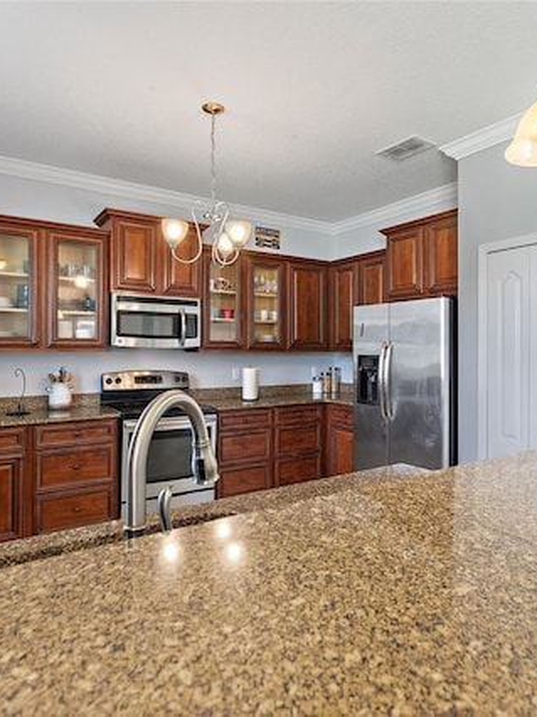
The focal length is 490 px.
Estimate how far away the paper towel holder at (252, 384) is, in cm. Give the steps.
Edges: (250, 366), (250, 402)
Actual span ≈ 33.0 cm
Span in the image = 402 − 366 = 36 px
Distance from the camera = focal length × actual span / span in the image = 490 × 33.0 / 36 = 449.2 cm
